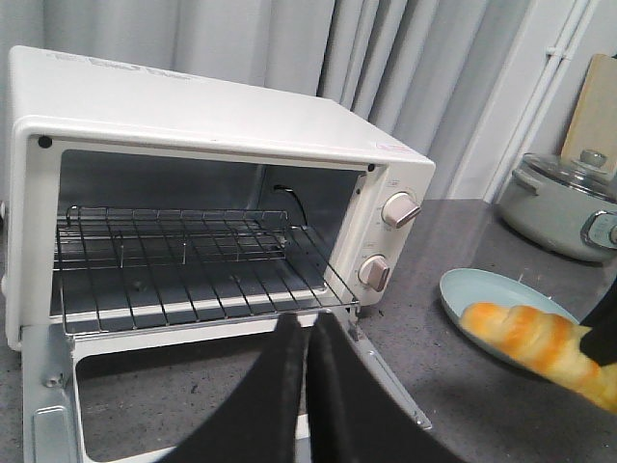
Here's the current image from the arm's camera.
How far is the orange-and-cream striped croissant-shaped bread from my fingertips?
30.8 cm.
